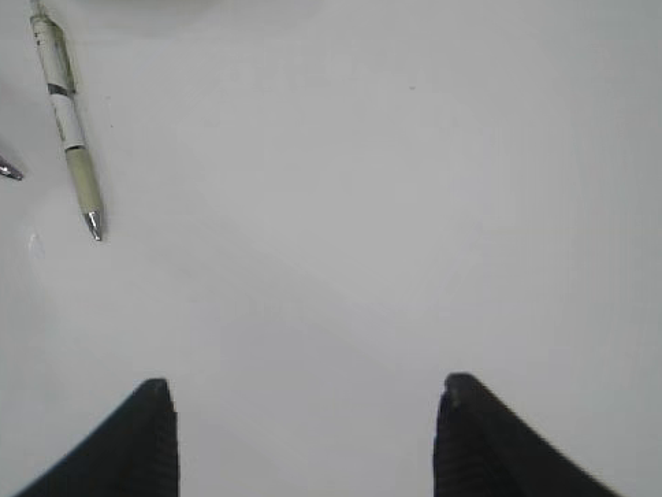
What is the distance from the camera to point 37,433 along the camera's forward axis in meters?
0.372

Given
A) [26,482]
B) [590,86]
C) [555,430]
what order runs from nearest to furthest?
[26,482], [555,430], [590,86]

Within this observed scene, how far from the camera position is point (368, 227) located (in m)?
0.408

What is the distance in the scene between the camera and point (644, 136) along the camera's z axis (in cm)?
43.4

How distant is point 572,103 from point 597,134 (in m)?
0.025

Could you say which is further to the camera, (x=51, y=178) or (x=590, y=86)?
(x=590, y=86)

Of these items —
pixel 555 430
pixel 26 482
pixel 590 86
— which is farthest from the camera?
pixel 590 86

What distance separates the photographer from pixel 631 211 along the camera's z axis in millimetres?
427

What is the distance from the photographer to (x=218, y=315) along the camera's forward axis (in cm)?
39.1

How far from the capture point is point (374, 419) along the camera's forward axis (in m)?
0.393

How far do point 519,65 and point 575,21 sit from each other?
0.048 meters

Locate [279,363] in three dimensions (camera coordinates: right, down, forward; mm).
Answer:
(-30, 67, 391)

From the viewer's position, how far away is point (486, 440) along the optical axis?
0.308ft

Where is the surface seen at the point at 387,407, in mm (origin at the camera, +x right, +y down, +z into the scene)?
(33, 93, 395)

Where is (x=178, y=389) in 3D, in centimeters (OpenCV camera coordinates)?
(-8.8, 8.1, 38.3)

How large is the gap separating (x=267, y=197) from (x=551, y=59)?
0.202 m

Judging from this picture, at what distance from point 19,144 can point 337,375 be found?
231mm

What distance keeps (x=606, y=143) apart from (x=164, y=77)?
27.8cm

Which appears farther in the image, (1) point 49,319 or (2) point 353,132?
(2) point 353,132

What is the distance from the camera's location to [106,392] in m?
0.379

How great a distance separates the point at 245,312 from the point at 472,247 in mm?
143

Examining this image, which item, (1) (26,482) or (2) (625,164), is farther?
(2) (625,164)

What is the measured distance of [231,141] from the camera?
40.6cm
